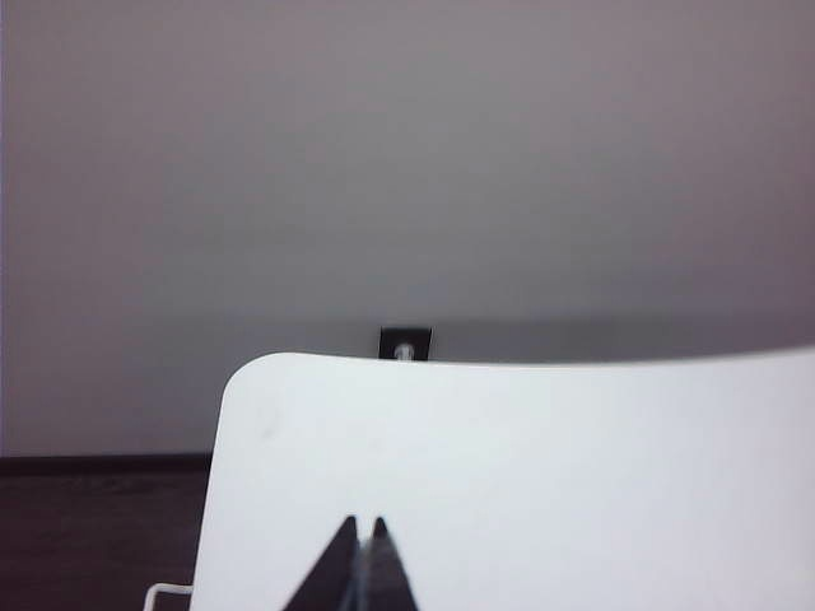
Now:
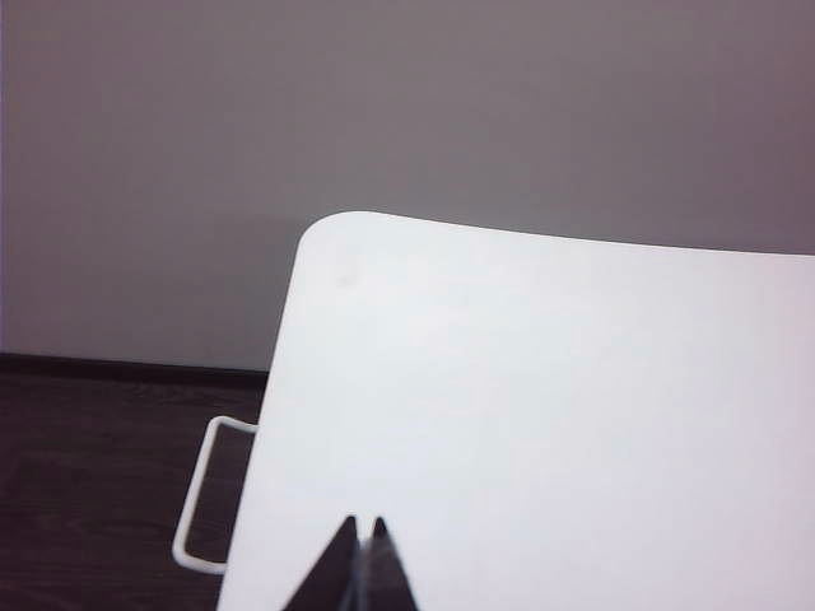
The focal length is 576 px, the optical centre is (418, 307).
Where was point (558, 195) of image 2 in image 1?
[470, 282]
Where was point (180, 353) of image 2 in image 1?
[116, 444]
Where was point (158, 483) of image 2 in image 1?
[102, 579]
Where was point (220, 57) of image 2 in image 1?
[143, 185]
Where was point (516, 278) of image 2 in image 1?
[421, 412]
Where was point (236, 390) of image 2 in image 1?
[175, 473]
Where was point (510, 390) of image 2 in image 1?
[416, 532]
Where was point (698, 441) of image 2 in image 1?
[572, 564]
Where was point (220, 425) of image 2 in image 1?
[160, 591]
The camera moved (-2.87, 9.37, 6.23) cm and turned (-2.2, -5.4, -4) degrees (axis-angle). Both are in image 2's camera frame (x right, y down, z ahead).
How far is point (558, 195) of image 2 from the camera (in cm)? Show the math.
In image 1: (470, 282)
Lens distortion: small
Corrected for the turn = (470, 282) rotated by (2.2, 5.4, 4) degrees = (528, 265)
Shift in y = 265 - 195 = 70 px
Pixels from centre = 265 - 307 = -42 px
Depth = (focal length × move down - pixels from centre × move ahead) / shift = (576 × 9.37 - (-42) × 6.23) / 70 = (5397.12 - (-261.66)) / 70 = 5658.78 / 70 = 80.8 cm
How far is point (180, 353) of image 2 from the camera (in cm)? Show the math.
In image 1: (116, 444)
Lens distortion: small
Corrected for the turn = (116, 444) rotated by (2.2, 5.4, 4) degrees = (177, 397)
Shift in y = 397 - 353 = 44 px
Pixels from centre = 397 - 307 = 90 px
Depth = (focal length × move down - pixels from centre × move ahead) / shift = (576 × 9.37 - 90 × 6.23) / 44 = (5397.12 - 560.7) / 44 = 4836.42 / 44 = 109.9 cm
